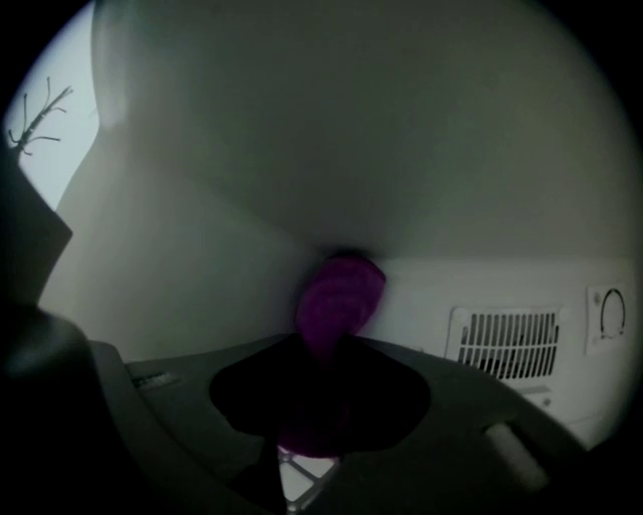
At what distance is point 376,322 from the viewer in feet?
0.382

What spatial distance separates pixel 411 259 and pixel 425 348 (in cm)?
7.0

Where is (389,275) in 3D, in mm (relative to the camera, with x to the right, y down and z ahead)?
(56, 16, 119)

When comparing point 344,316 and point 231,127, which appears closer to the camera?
point 231,127

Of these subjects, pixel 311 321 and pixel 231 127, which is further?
pixel 311 321

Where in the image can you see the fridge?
(302,152)

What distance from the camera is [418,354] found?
61 millimetres

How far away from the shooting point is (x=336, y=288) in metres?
0.110

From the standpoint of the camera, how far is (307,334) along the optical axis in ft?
0.324

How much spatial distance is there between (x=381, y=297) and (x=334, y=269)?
0.046 metres

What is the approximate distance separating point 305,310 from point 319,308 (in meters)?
0.010

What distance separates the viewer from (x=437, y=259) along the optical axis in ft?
0.322

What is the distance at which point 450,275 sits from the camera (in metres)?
0.093

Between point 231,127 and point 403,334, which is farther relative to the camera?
point 403,334

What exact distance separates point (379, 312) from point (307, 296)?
61mm

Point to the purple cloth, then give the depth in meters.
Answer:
(340,294), 0.109 meters

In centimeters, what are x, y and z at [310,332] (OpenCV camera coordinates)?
(-0.8, 5.3, 9.9)

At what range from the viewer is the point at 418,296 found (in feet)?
0.340

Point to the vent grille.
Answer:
(501, 342)

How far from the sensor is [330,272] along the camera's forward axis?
0.115 meters
